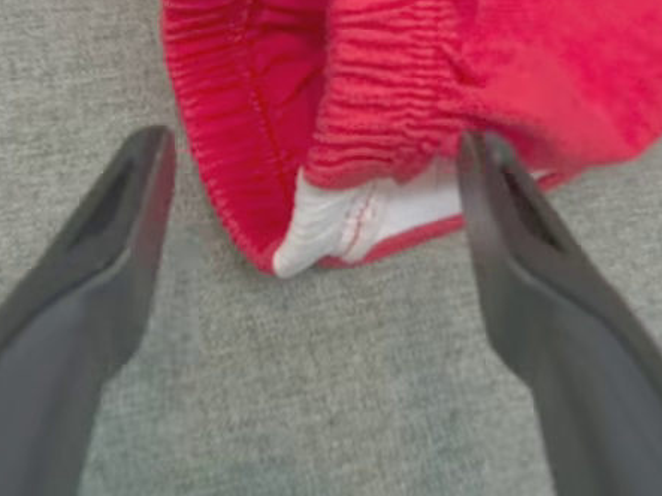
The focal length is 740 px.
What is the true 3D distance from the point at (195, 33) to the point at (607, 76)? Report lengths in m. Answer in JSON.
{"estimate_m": 0.077}
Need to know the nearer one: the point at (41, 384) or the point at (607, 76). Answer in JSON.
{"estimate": "point at (41, 384)"}
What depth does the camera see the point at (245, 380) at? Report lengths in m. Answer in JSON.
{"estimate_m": 0.135}
